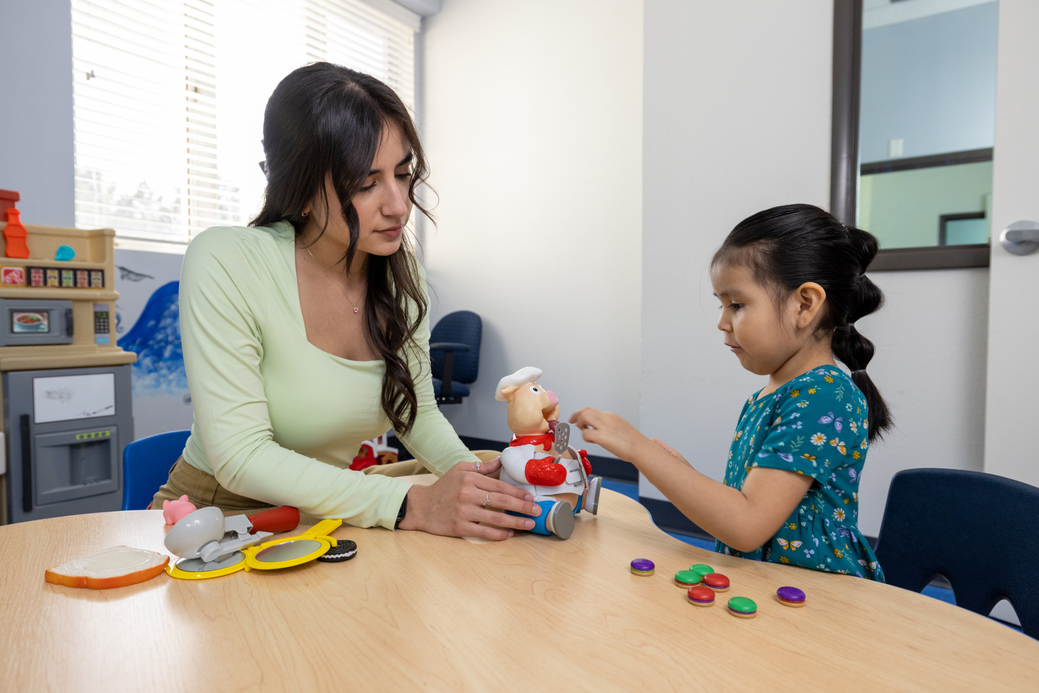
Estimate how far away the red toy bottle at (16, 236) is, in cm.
193.8
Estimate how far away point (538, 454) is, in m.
0.872
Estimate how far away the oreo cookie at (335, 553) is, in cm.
71.9
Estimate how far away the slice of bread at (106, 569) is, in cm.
66.7
